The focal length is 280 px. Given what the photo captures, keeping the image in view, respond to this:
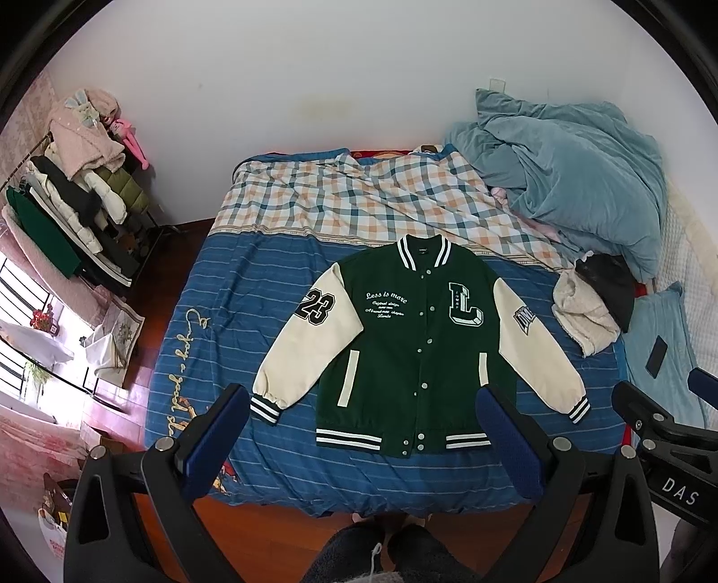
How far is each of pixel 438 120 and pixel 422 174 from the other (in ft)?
1.15

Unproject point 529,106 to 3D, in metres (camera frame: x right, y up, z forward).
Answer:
(0.733, 0.861, 0.801)

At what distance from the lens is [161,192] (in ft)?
4.45

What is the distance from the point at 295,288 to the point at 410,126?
36.29 inches

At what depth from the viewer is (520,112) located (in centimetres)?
82.2

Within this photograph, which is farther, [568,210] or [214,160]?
[214,160]

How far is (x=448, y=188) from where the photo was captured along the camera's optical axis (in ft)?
3.11

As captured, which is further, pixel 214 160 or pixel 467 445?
pixel 214 160

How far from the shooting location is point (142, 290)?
55.74 inches

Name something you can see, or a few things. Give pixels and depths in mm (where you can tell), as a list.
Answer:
- green varsity jacket (418,350): 692 mm
- blue striped bed cover (234,314): 774 mm
- clothes rack (67,202)
- heaped blue blanket (570,180): 621 mm
- plaid quilt (359,202): 986 mm

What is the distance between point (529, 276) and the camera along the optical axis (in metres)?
0.80

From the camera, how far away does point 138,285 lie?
1.44 m

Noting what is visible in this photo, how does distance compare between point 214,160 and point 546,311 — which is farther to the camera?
point 214,160

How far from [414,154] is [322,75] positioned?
1.803ft

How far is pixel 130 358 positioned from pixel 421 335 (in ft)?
5.35

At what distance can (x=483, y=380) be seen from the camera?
63.6cm

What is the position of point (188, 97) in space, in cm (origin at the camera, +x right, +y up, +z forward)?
(-85.4, 101.4, 86.5)

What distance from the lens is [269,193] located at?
1.05m
